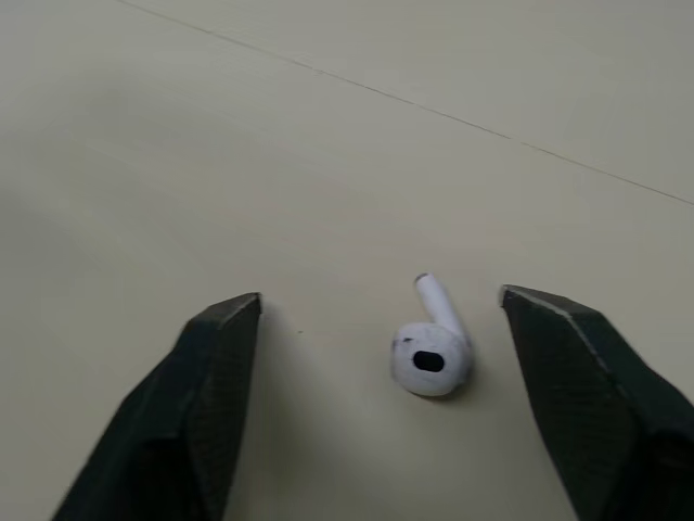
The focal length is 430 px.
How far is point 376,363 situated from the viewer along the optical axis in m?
0.102

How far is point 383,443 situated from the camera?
93 millimetres

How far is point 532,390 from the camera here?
0.269 feet

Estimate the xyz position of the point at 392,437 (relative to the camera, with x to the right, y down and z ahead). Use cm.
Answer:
(1.0, 3.9, 9.3)

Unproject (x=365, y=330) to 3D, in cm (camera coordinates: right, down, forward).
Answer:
(0.4, 1.7, 10.6)

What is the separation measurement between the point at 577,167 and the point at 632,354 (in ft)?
0.315

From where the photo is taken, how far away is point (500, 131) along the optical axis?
15.5 centimetres

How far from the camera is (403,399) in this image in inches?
3.85

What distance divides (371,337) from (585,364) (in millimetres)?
50

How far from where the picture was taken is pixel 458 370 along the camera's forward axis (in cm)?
9.3

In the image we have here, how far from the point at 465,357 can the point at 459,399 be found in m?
0.010

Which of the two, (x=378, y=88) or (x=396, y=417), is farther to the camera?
(x=378, y=88)

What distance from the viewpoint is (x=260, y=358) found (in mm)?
104

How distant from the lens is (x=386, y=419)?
9.5cm

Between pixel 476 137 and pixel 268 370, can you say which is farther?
pixel 476 137

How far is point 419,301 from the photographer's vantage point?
110 mm

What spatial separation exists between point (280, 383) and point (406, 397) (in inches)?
1.18

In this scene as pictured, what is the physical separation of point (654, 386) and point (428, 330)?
4.5 cm

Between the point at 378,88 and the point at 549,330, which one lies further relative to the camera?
the point at 378,88

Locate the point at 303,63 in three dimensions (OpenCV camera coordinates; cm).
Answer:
(-2.1, -9.3, 19.5)
